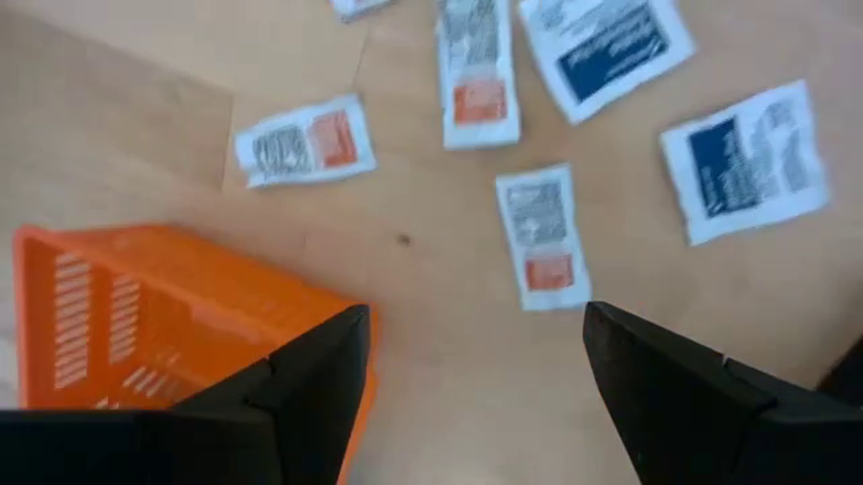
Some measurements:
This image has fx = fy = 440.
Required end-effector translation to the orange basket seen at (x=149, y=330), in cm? 17.3 to the left, then 7.8 down, then 11.9 forward
